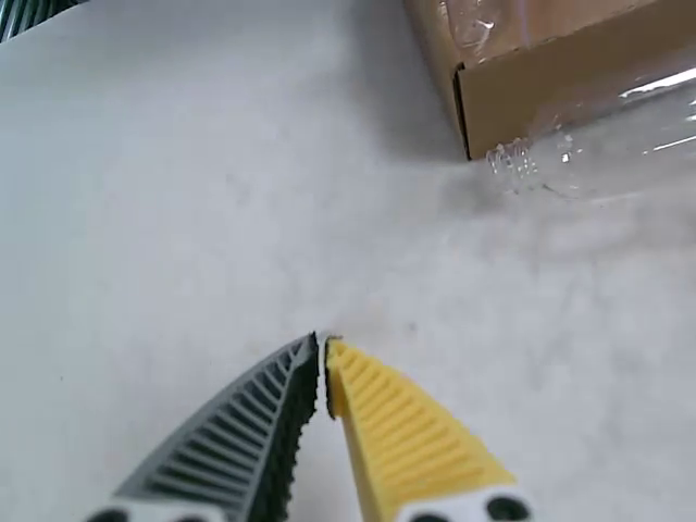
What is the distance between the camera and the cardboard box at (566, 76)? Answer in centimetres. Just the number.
16.1
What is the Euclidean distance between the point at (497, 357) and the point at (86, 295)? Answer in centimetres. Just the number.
17.7
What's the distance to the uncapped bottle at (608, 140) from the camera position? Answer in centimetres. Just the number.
17.9
